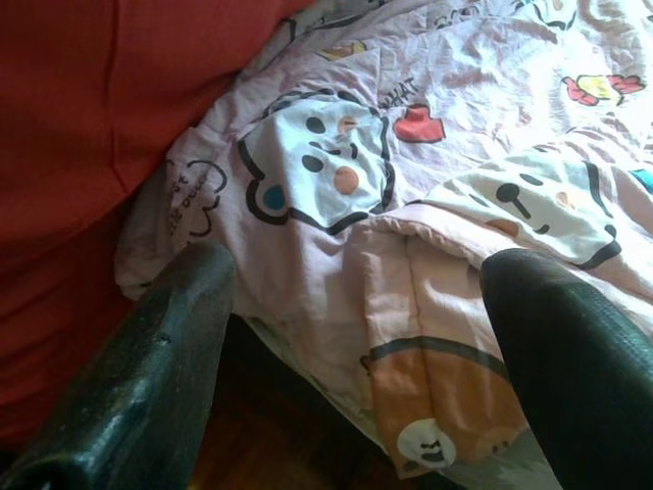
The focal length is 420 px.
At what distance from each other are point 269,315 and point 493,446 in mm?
233

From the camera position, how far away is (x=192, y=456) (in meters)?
0.07

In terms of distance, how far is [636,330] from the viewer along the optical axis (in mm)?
64

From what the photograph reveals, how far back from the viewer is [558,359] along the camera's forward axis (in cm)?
7.2

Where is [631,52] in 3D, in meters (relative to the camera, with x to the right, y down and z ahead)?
(0.461, -0.289, 0.618)

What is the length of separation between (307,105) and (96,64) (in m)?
0.22

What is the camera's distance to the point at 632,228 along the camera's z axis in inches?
14.99

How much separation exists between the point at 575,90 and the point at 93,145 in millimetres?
604

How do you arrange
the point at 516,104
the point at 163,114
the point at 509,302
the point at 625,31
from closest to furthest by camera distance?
the point at 509,302, the point at 163,114, the point at 516,104, the point at 625,31

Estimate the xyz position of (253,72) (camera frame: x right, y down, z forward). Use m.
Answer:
(-0.101, -0.234, 0.565)

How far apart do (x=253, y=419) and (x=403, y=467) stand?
19.10 inches

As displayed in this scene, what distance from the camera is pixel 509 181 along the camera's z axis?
1.264 feet

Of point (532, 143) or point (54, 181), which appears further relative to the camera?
point (532, 143)

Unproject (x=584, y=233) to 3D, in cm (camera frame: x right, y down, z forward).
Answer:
(22.3, -0.9, 35.4)

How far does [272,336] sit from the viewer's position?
52.6 centimetres

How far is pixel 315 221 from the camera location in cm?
39.5

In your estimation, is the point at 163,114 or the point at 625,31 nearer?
the point at 163,114

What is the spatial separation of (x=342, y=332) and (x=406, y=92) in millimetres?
317

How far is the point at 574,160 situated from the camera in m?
0.41

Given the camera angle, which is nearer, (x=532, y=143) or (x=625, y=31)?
(x=532, y=143)

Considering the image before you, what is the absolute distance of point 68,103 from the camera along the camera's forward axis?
31.5 cm

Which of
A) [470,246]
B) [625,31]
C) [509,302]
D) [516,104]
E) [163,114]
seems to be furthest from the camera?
[625,31]

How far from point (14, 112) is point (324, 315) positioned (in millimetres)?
278
